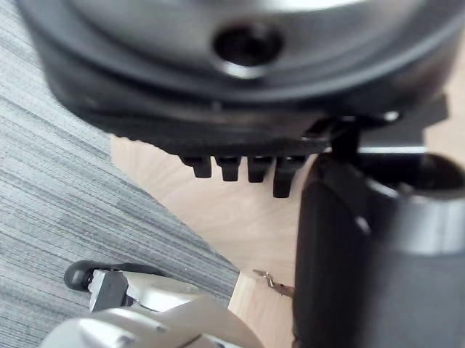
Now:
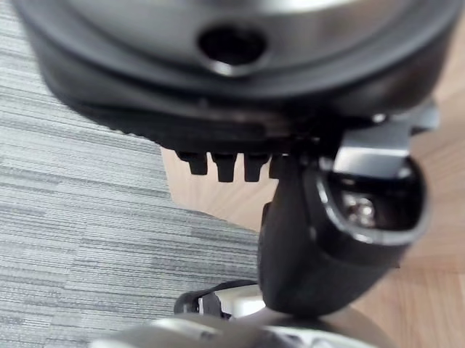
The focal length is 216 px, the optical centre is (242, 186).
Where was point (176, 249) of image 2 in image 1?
[94, 214]
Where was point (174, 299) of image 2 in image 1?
[70, 263]
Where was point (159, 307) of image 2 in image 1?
[51, 264]
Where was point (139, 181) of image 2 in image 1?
[83, 133]
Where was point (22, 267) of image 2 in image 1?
out of view
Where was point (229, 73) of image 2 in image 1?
moved
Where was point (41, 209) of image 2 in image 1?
out of view
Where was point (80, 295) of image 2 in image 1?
out of view
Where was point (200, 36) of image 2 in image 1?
on the gripper
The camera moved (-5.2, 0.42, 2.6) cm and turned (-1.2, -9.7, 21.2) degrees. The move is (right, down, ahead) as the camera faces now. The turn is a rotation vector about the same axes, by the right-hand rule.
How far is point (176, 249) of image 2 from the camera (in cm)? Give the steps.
Same point in image 1: (94, 214)
Lens distortion: small
Without the rotation = (94, 214) rotated by (1.2, 9.7, -21.2) degrees = (159, 248)
Shift in x = 159 - 176 = -17 px
Pixels from centre = 159 - 242 = -83 px
Depth = (focal length * move right - pixels from centre * move ahead) / shift = (216 * (-5.2) - (-83) * 2.6) / (-17) = (-1123.2 - (-215.8)) / (-17) = -907.4 / (-17) = 53.4 cm
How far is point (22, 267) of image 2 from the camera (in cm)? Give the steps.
Same point in image 1: out of view, so can't triangulate
Estimated depth ≈ 45.3 cm
